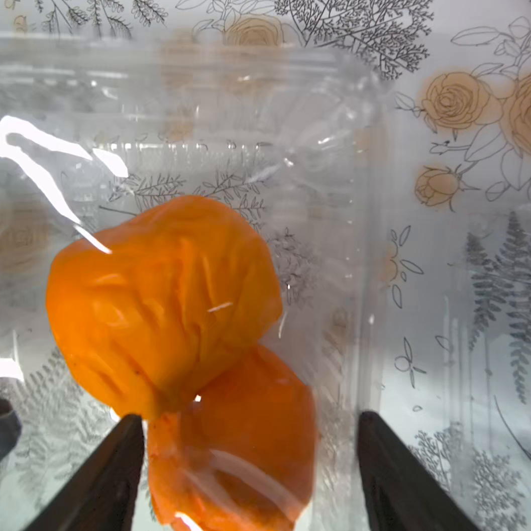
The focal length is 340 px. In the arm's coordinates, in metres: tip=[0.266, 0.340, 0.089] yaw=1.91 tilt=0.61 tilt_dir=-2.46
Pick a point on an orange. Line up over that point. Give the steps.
Orange: pixel (158, 311)
Where the gripper would land: (282, 364)
Error right in the picture ≈ -0.031 m
Error up in the picture ≈ 0.030 m
Picture right, in the arm's axes = (cos(yaw), sin(yaw)) = (cos(1.91), sin(1.91)) = (-0.333, 0.943)
Picture up, in the arm's axes = (-sin(yaw), cos(yaw)) = (-0.943, -0.333)
Move = error right * picture right + error up * picture up = -0.031 * (-0.333, 0.943) + 0.030 * (-0.943, -0.333) = (-0.018, -0.039) m
New position = tip + move = (0.266, 0.340) + (-0.018, -0.039) = (0.248, 0.301) m
Length of the move = sqrt((-0.018)^2 + (-0.039)^2) = 0.043 m
Already lined up (within 0.02 m)? 0.043 >= 0.02, so no
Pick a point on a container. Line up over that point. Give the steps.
Container: pixel (155, 104)
Where the gripper would land: (282, 364)
Error right in the picture ≈ -0.073 m
Error up in the picture ≈ 0.135 m
Picture right, in the arm's axes = (cos(yaw), sin(yaw)) = (cos(1.91), sin(1.91)) = (-0.333, 0.943)
Picture up, in the arm's axes = (-sin(yaw), cos(yaw)) = (-0.943, -0.333)
Move = error right * picture right + error up * picture up = -0.073 * (-0.333, 0.943) + 0.135 * (-0.943, -0.333) = (-0.103, -0.114) m
New position = tip + move = (0.266, 0.340) + (-0.103, -0.114) = (0.163, 0.226) m
Length of the move = sqrt((-0.103)^2 + (-0.114)^2) = 0.154 m
Already lined up (within 0.02 m)? 0.154 >= 0.02, so no
